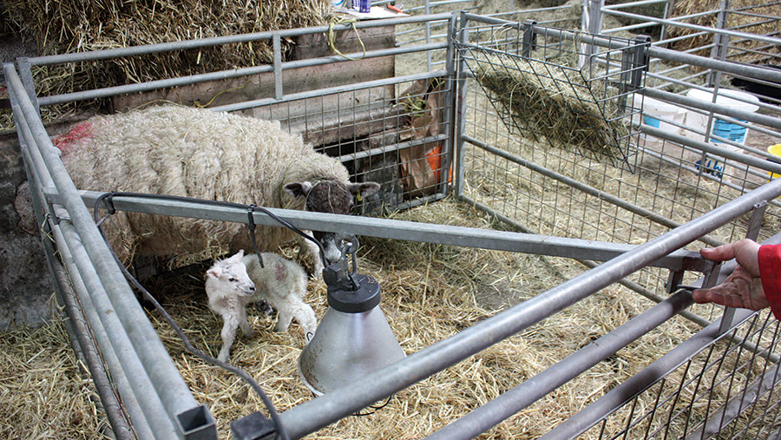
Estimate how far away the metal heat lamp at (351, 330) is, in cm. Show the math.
Endpoints: (327, 267), (367, 374)
True size ≈ 29.1 cm
Size in the image = √((367 - 327)² + (374 - 267)²) = 114 px
Focal length ≈ 560 px
Depth = focal length × true size / size in the image = 560 × 29.1 / 114 = 142.9 cm
